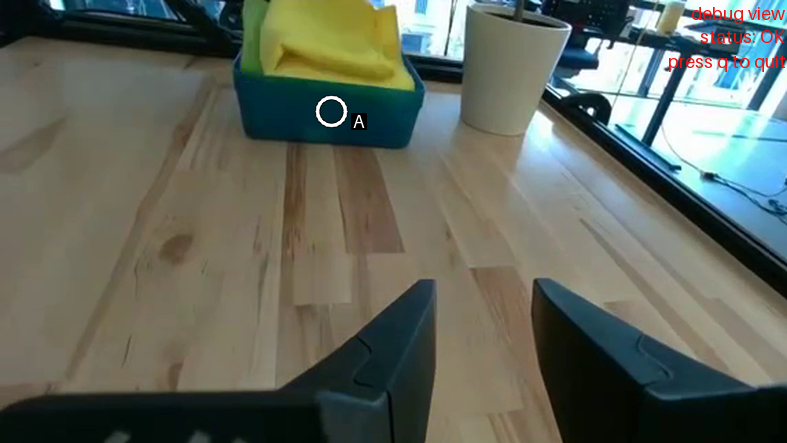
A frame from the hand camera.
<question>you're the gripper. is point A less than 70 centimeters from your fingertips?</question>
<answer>yes</answer>
